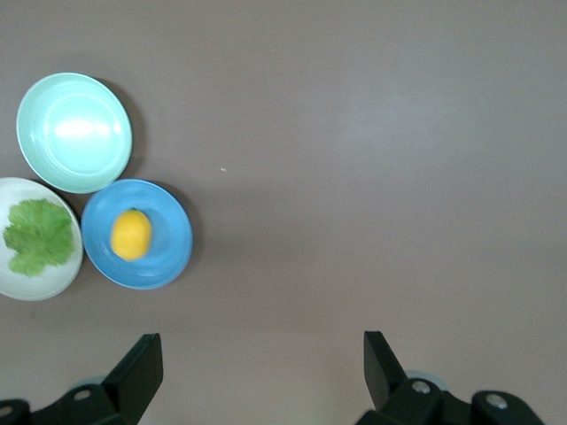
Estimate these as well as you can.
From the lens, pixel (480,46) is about 533 millimeters away.
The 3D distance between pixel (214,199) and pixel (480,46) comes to 498 millimeters.
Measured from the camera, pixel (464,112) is 552 millimeters away.
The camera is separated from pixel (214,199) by 605 millimeters.
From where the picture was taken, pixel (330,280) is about 619 millimeters away.
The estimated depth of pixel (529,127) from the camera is 550 millimeters.
